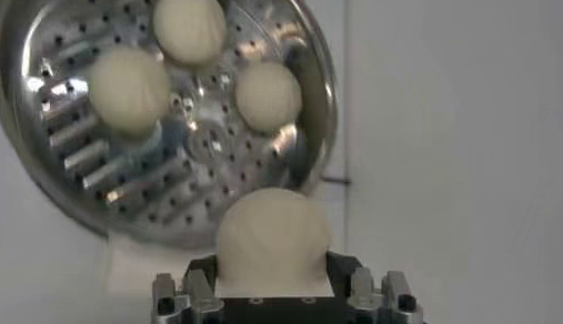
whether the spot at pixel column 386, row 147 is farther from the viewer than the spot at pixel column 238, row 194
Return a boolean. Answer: True
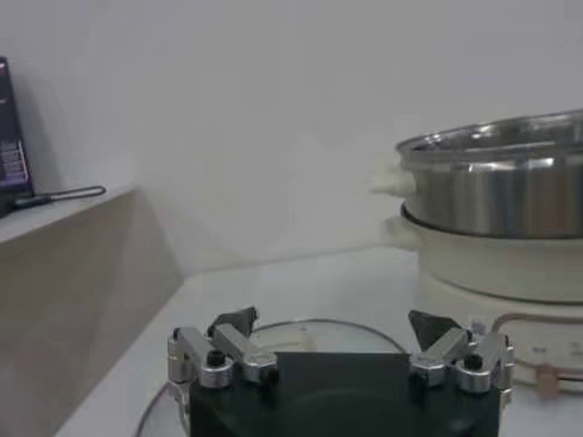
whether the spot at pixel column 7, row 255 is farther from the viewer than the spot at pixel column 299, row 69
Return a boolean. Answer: True
